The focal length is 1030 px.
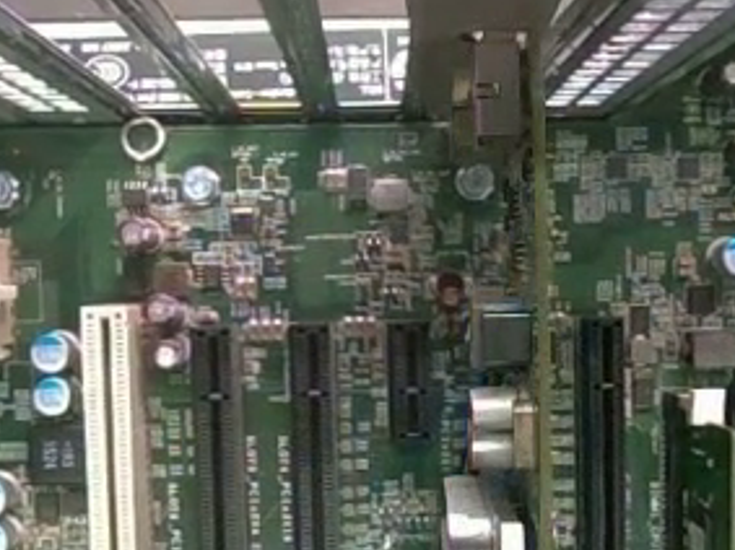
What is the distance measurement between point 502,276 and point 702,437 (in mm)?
54

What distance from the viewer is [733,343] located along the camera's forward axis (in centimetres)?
21.6

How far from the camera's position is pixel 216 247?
22.2 cm

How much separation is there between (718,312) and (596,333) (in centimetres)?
2.9

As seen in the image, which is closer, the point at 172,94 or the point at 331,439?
the point at 172,94

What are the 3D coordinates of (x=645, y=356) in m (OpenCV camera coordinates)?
(0.061, 0.018, 0.219)

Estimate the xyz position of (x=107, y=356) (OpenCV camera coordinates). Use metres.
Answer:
(-0.052, 0.017, 0.209)

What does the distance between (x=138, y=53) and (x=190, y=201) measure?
0.062m

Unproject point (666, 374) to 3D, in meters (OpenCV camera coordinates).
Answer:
(0.066, 0.022, 0.220)

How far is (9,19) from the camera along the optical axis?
143 millimetres

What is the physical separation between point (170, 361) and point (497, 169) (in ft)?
0.260

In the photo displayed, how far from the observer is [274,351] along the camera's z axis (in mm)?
221

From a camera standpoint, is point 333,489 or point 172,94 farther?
point 333,489

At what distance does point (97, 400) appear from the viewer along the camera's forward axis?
0.209 meters

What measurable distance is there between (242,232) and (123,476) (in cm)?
5.6

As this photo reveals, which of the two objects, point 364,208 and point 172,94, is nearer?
point 172,94

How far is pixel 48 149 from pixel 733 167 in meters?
0.147

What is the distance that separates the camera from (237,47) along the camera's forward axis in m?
0.162

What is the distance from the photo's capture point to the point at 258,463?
8.70 inches

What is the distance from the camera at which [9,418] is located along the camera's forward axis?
0.725ft

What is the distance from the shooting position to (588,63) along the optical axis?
0.167 meters
